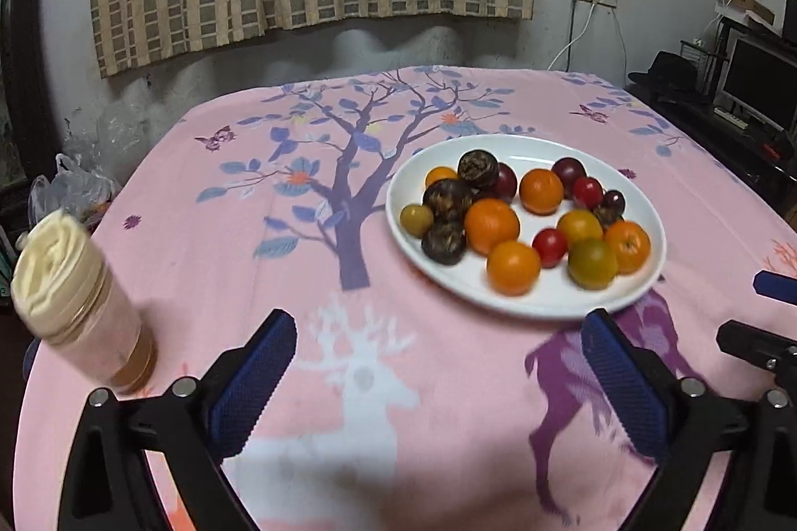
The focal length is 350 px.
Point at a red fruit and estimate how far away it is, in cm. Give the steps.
Position in the image: (549, 243)
Endpoints: (542, 229), (559, 263)
Size in pixels = sqrt((559 - 542)^2 + (263 - 229)^2) = 38 px
Physical size: about 3.0 cm
Distance = focal length * physical size / size in pixels = 350 * 3.0 / 38 = 27.6 cm
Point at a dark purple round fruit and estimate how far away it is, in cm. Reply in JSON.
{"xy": [568, 168], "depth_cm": 33.8}
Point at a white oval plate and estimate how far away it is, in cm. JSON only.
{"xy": [555, 297], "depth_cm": 25.2}
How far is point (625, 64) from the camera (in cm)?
118.7
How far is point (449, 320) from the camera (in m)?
0.240
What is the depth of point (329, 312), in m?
0.244
